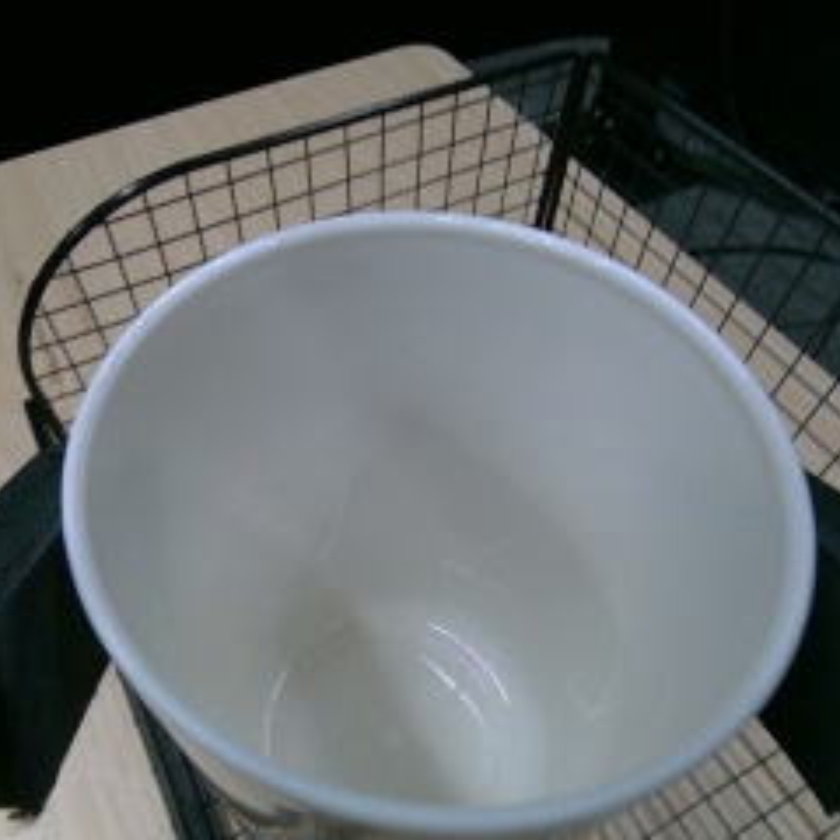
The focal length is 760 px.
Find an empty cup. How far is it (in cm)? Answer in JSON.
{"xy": [428, 526], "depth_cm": 11.9}
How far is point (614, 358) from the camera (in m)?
0.083
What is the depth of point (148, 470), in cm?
8.1
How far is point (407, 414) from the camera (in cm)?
10.1
